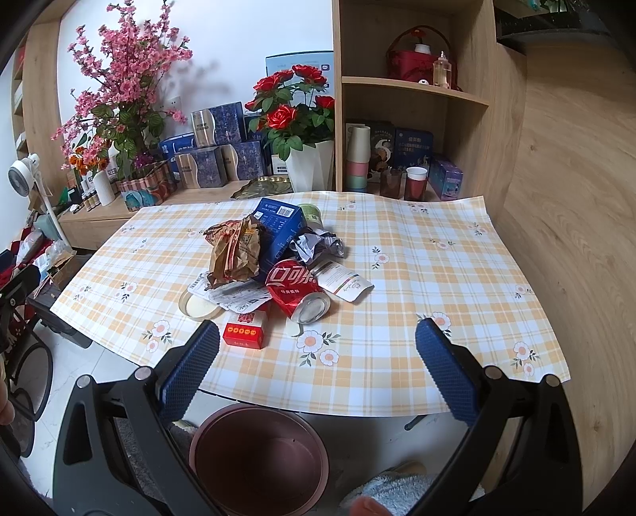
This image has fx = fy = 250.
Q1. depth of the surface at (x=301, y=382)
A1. 29.5 centimetres

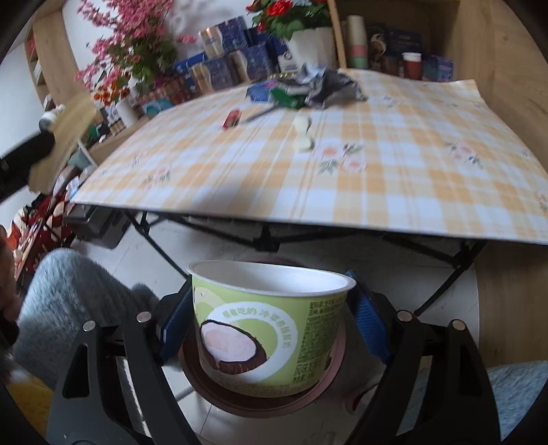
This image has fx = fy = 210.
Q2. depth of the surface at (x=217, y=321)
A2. 7.2 centimetres

